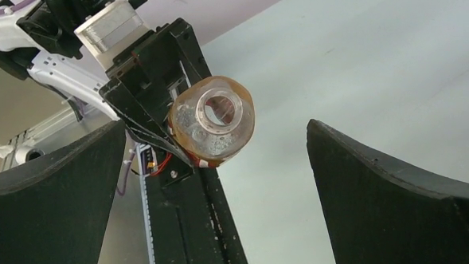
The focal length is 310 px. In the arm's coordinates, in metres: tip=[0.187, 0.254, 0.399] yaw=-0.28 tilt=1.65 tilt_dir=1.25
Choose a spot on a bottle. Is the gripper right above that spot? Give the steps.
Bottle: pixel (211, 119)
Where the gripper would land: below the picture
Offset right in the picture ≈ -0.023 m
Offset up in the picture ≈ 0.047 m
Picture right, in the arm's axes = (cos(yaw), sin(yaw)) = (cos(-0.28), sin(-0.28)) = (0.961, -0.276)
Picture up, in the arm's axes = (-sin(yaw), cos(yaw)) = (0.276, 0.961)
Move = offset right × picture right + offset up × picture up = -0.023 × (0.961, -0.276) + 0.047 × (0.276, 0.961) = (-0.009, 0.052) m
Target = tip + move = (0.187, 0.254) + (-0.009, 0.052) = (0.178, 0.306) m
Distance to move = √((-0.009)² + 0.052²) = 0.053 m
Lined up (within 0.02 m)? 0.053 ≥ 0.02, so no
